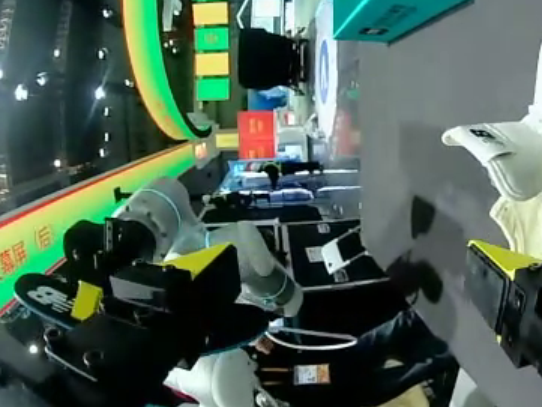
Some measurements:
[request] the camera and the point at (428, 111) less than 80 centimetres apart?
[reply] Yep.
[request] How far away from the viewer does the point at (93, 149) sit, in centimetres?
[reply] 637.6 centimetres.
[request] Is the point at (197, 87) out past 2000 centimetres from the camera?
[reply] Nope.
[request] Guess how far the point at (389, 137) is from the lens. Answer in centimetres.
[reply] 72.4 centimetres.
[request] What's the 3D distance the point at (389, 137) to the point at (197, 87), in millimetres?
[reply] 7603 millimetres.
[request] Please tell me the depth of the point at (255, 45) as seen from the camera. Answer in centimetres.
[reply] 615.4 centimetres.
